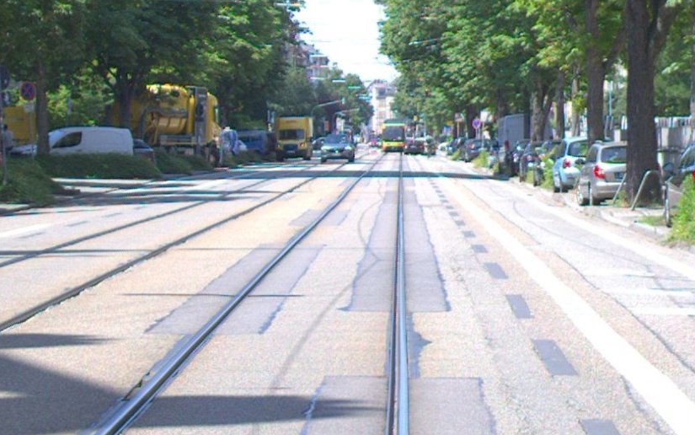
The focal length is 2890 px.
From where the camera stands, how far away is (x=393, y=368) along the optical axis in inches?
709

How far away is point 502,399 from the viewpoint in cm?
1632

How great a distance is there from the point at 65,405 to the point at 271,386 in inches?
70.7

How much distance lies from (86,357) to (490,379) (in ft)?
9.51

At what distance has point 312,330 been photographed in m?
21.4

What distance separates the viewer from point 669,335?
69.8 feet

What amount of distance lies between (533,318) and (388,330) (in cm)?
206

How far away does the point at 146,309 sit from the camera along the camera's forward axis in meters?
23.5

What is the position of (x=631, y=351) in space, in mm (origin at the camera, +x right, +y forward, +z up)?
(1935, 19643, -910)

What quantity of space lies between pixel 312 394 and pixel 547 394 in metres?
1.34

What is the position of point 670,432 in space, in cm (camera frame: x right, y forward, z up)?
(165, 1470, -109)

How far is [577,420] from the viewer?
14952 millimetres

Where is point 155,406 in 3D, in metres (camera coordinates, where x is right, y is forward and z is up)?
(-1.04, 15.72, -1.02)

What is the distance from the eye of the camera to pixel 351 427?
14.6 m

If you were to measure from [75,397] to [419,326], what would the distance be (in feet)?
21.5

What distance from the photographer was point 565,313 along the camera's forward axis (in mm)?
23413

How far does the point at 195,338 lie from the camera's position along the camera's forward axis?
20498 mm
